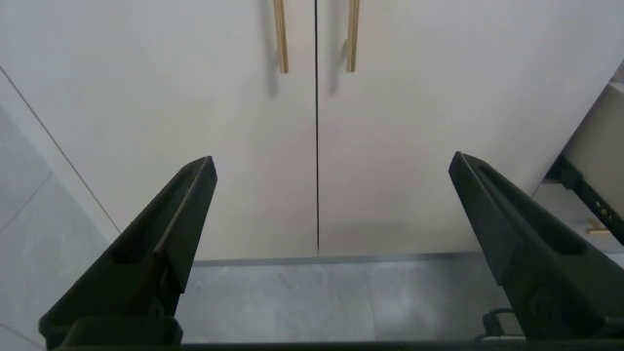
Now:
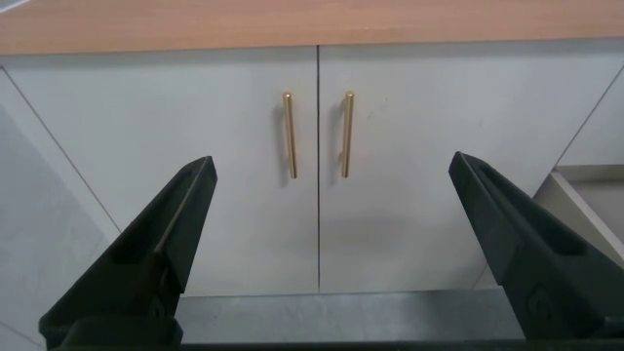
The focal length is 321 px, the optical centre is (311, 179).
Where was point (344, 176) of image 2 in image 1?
[350, 71]
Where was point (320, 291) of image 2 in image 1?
[319, 254]
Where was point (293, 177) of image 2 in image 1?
[285, 73]
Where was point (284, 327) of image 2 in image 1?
[278, 298]
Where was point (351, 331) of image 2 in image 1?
[355, 302]
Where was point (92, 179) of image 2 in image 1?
[29, 86]
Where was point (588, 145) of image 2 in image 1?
out of view
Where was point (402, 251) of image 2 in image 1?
[417, 194]
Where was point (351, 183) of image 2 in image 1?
[358, 89]
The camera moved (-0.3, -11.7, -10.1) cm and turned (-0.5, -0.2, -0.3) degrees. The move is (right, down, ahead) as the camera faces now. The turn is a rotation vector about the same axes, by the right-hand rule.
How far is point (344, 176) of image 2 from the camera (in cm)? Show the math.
Same point in image 1: (350, 71)
Lens distortion: small
With the camera's turn undone = (350, 71) rotated by (0.5, 0.2, 0.3) degrees = (352, 68)
Shift in y = 68 - 176 = -108 px
Pixels from centre = 68 - 179 = -111 px
Depth = (focal length · move down - pixels from centre · move ahead) / shift = (321 · (-11.7) - (-111) · (-10.1)) / (-108) = (-3755.7 - 1121.1) / (-108) = -4876.8 / (-108) = 45.2 cm
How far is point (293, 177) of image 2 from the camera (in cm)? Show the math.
Same point in image 1: (285, 73)
Lens distortion: small
With the camera's turn undone = (285, 73) rotated by (0.5, 0.2, 0.3) degrees = (287, 70)
Shift in y = 70 - 177 = -107 px
Pixels from centre = 70 - 179 = -109 px
Depth = (focal length · move down - pixels from centre · move ahead) / shift = (321 · (-11.7) - (-109) · (-10.1)) / (-107) = (-3755.7 - 1100.9) / (-107) = -4856.6 / (-107) = 45.4 cm
